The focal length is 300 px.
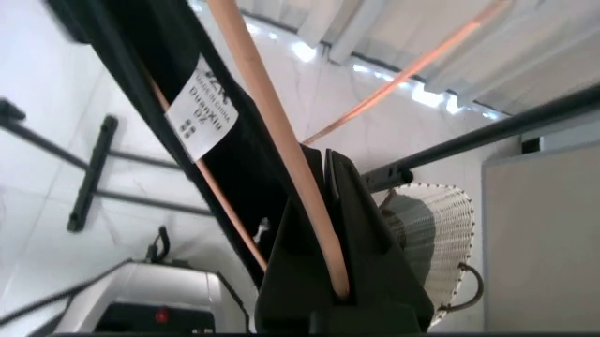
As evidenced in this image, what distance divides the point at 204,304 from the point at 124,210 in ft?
1.47

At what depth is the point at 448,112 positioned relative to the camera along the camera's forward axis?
1.49 metres

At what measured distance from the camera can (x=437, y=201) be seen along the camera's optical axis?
96.4cm

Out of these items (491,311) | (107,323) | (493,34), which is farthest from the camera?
(491,311)

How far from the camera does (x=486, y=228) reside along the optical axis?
1.40 metres

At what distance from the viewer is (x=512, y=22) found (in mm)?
1053

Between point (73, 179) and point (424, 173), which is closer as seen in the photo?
point (73, 179)

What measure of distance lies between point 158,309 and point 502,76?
1512 millimetres

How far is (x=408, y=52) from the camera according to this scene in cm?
132.3

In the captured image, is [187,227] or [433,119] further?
[433,119]

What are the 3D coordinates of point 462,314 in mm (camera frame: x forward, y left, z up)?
(1283, -711, -626)

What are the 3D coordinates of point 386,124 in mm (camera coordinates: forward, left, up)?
(1378, -409, 198)

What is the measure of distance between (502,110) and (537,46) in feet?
1.66

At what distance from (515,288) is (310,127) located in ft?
3.48

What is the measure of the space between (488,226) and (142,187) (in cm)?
147.3

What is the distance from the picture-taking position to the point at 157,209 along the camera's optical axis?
105.6 centimetres

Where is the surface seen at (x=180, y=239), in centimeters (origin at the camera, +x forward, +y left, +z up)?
(105.8, 40.3, -25.0)

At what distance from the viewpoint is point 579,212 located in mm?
1084

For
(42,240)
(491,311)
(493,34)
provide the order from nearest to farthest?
(42,240), (493,34), (491,311)

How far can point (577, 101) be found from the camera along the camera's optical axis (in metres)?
0.24

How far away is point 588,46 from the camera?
3.679 feet

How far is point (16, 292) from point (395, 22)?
5.160 feet

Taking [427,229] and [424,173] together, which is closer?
[427,229]
